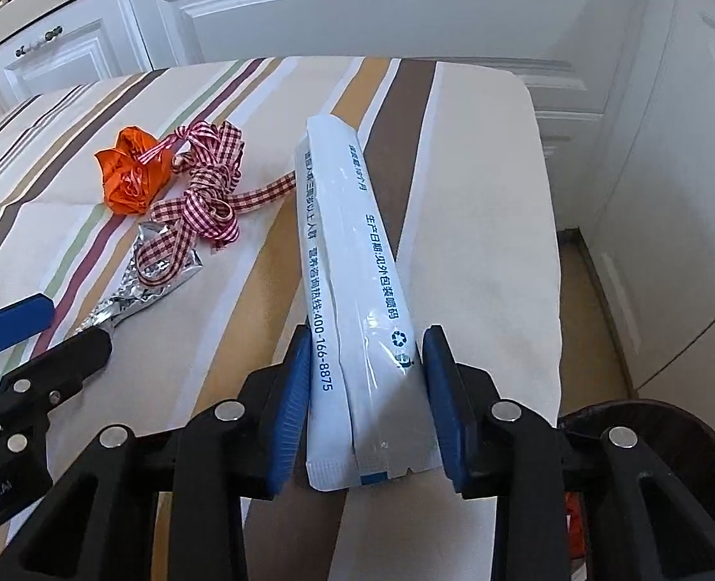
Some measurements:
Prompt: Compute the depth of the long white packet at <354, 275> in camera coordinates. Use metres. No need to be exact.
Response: Approximately 0.13 metres

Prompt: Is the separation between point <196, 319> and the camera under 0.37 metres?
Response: Yes

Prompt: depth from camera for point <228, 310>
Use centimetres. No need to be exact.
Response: Approximately 16 centimetres

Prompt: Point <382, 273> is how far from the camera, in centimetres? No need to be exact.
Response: Approximately 13 centimetres

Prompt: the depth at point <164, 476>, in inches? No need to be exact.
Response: Approximately 3 inches

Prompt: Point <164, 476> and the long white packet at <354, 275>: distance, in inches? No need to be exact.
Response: Approximately 3 inches

